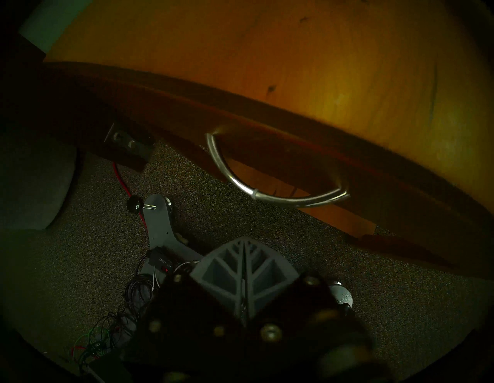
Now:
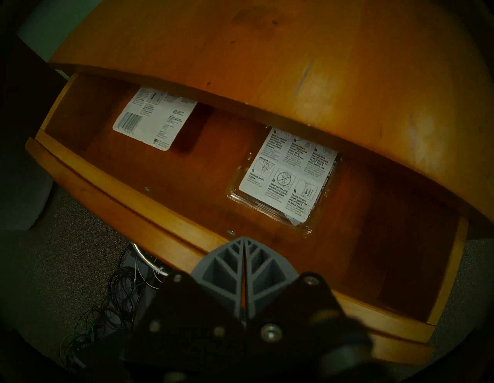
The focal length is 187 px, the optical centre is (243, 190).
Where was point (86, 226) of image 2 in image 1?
[104, 228]
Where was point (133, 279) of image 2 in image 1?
[151, 287]
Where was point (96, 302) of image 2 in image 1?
[113, 306]
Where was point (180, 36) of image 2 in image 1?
[212, 11]
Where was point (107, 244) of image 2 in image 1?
[125, 247]
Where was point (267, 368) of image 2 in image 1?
on the gripper
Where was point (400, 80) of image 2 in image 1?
out of view
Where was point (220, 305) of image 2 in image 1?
on the gripper
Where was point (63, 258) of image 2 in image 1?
[81, 259]
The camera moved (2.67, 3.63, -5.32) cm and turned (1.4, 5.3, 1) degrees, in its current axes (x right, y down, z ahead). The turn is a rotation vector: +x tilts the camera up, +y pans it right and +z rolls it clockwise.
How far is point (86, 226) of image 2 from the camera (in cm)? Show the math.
Same point in image 1: (104, 228)
Lens distortion: too large to triangulate
Depth by eye ≈ 78.9 cm
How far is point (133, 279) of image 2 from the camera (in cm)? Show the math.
Same point in image 1: (151, 287)
Lens distortion: too large to triangulate
Depth by eye ≈ 59.5 cm
